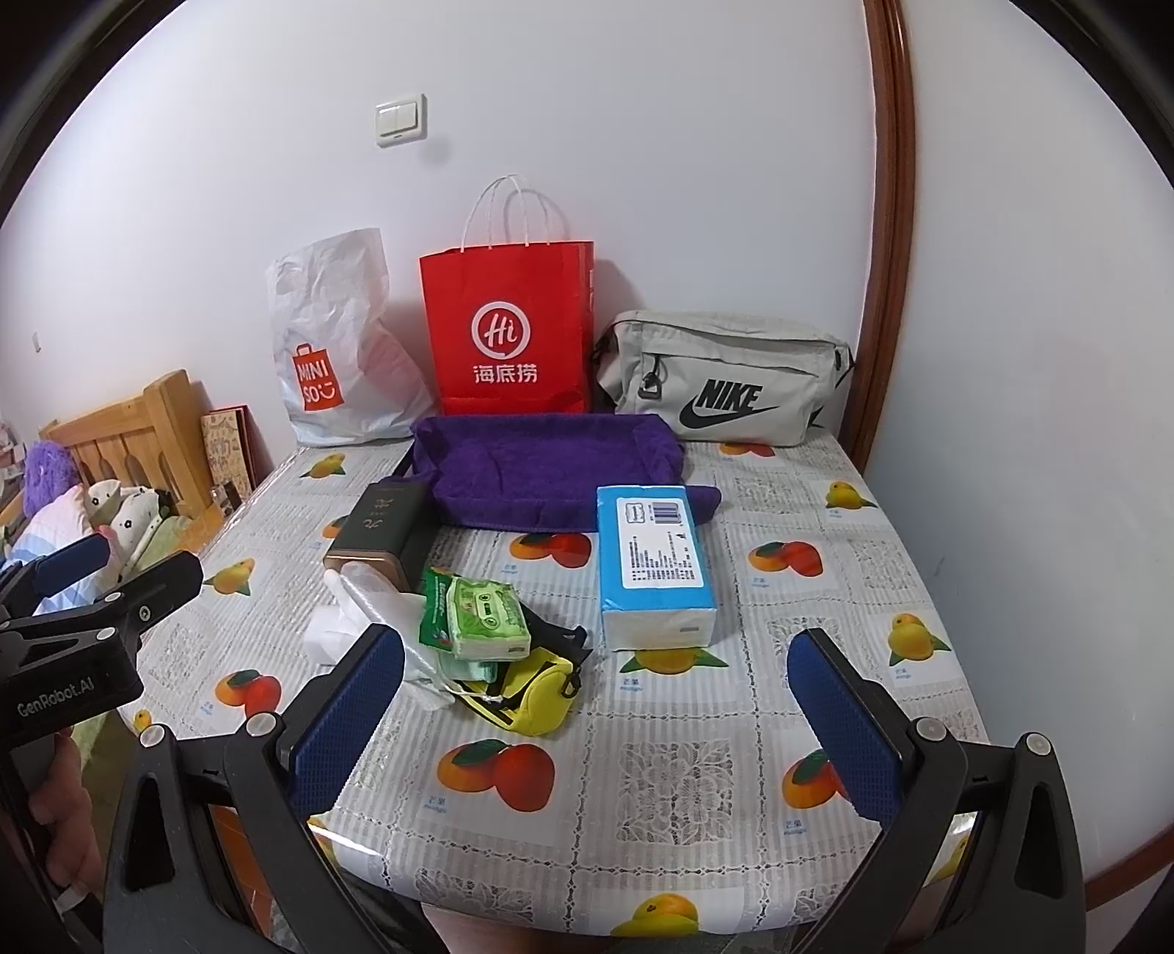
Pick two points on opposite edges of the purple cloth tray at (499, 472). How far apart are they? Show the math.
Physical size ≈ 34.1 cm
Edges: (414, 473), (681, 473)
Size in pixels = 681 - 414 = 267 px
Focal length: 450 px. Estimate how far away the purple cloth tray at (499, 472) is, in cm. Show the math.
Distance = focal length × physical size / size in pixels = 450 × 34.1 / 267 = 57.5 cm
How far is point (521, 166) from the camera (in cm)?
55.2
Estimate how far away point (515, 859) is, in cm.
21.6
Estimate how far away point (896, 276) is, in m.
0.563
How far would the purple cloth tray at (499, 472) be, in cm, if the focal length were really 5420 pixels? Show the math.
Distance = focal length × physical size / size in pixels = 5420 × 34.1 / 267 = 692.2 cm
